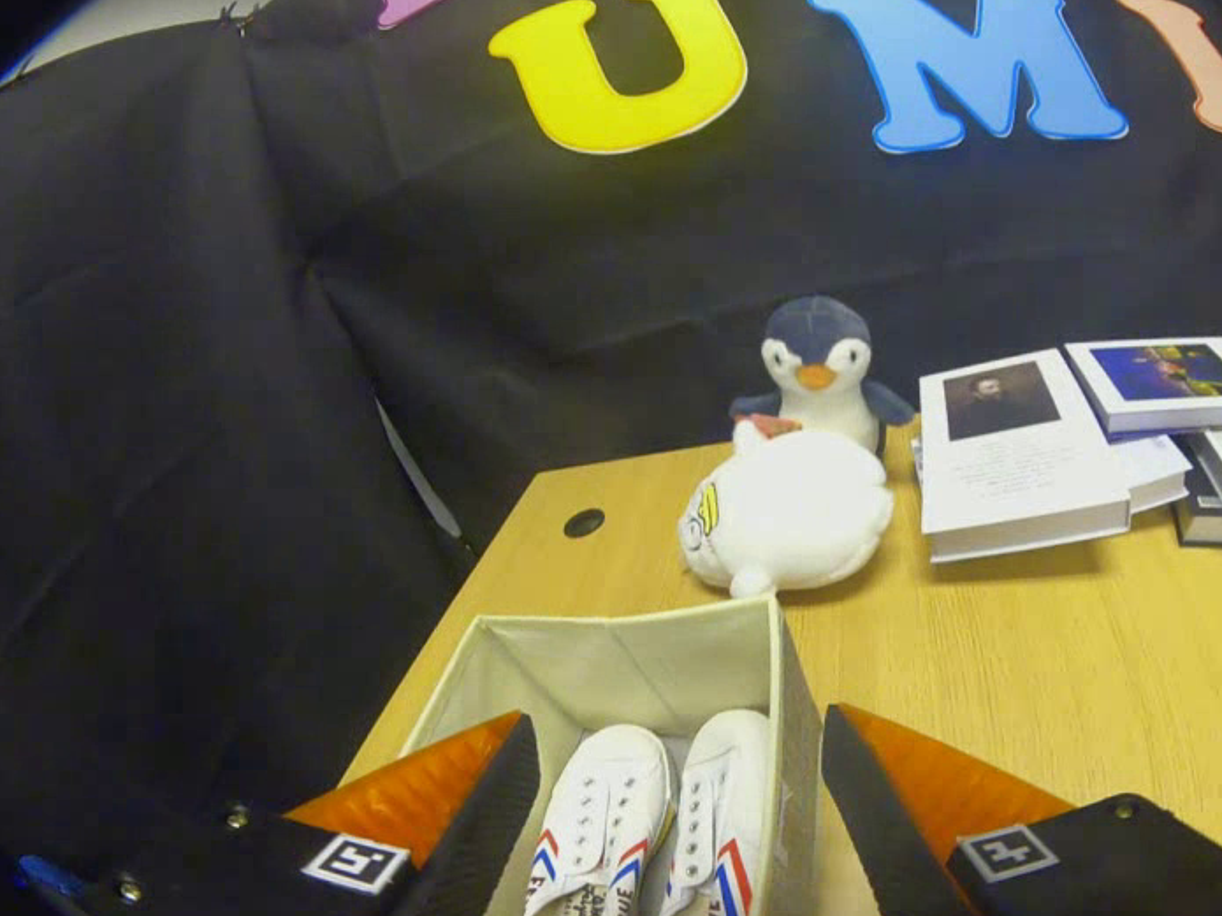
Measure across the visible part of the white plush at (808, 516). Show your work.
Actual size ≈ 18.0 cm
Opposite edges: (685, 507), (889, 523)
Apparent size = √((889 - 685)² + (523 - 507)²) = 205 px
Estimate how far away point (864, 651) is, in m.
0.417
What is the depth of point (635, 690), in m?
0.350
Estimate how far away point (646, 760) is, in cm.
33.1
